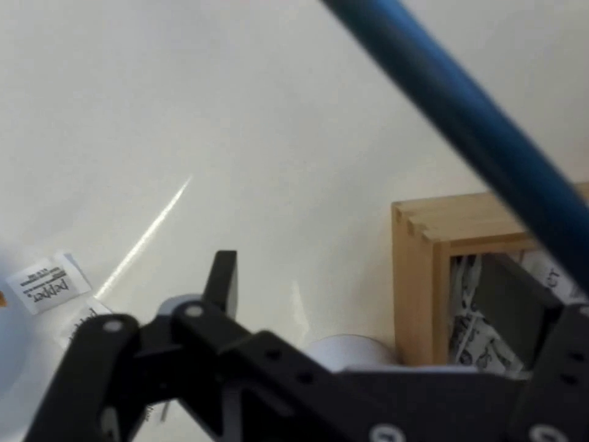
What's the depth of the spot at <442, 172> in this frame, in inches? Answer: 9.6
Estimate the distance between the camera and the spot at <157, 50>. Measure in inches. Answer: 8.3
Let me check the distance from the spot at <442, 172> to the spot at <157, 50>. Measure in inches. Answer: 6.2
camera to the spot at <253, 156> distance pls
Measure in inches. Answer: 9.1
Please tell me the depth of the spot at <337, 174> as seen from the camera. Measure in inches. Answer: 9.4
